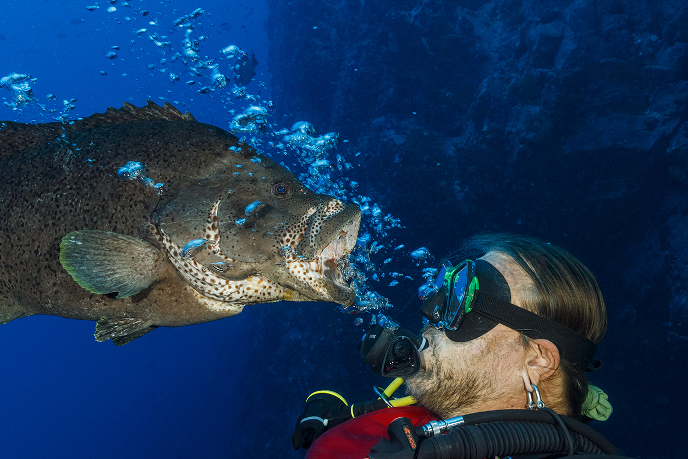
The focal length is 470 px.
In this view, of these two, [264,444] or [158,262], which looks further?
[264,444]

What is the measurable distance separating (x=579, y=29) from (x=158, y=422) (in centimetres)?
5011

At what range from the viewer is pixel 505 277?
8.81 feet

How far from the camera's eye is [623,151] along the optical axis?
12810 millimetres

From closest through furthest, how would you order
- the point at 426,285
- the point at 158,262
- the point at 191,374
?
1. the point at 158,262
2. the point at 426,285
3. the point at 191,374

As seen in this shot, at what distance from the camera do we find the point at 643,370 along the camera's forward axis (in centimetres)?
1179

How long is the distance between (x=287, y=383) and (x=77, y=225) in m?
19.2

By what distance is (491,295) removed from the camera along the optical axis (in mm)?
2542

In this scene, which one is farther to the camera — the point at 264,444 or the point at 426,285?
the point at 264,444

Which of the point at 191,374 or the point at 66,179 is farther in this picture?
the point at 191,374

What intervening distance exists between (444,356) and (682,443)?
11.8 metres

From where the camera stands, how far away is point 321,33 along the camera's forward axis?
21.6 m

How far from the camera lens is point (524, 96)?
14318 mm

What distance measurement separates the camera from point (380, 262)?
15543 millimetres

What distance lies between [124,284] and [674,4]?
15774 millimetres

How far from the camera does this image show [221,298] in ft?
6.77

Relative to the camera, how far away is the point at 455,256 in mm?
3083

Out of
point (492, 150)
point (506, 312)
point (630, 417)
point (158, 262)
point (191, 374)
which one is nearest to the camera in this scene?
point (158, 262)

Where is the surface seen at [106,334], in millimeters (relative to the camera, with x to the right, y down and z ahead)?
(-1060, 468, 1970)

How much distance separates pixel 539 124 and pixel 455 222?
339 centimetres

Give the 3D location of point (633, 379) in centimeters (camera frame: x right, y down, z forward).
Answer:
(663, 351, 1191)

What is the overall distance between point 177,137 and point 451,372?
1.85 meters

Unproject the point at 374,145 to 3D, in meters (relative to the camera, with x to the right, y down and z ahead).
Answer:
(0.93, -2.78, 16.06)
